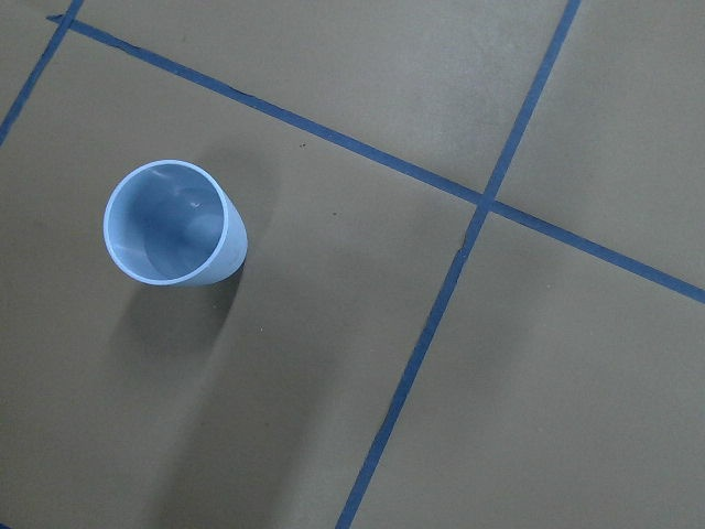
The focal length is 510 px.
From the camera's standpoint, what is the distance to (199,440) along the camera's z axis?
1.313 feet

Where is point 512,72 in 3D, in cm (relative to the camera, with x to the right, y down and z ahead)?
(13.5, -16.2, 43.2)

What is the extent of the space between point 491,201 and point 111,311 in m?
0.323

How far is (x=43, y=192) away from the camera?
42.8 cm

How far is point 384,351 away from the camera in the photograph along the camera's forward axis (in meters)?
0.406

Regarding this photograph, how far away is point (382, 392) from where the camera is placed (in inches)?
15.84

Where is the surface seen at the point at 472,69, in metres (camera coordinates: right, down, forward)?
(0.100, -0.164, 0.433)

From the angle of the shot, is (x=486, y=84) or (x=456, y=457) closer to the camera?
(x=456, y=457)

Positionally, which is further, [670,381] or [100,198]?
[100,198]

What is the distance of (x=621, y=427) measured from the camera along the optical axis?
0.395m

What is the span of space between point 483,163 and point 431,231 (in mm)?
72

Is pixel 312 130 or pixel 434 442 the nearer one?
pixel 434 442

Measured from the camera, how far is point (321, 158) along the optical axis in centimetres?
42.7

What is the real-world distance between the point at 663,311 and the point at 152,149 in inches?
17.28

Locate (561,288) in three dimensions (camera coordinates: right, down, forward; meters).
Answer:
(0.167, 0.020, 0.409)

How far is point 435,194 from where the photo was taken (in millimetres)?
421

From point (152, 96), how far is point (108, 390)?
0.248 metres

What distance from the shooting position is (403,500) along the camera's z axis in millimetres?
391

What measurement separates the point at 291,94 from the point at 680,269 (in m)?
0.350

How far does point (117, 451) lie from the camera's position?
400 mm

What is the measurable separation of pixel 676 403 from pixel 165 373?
403 mm
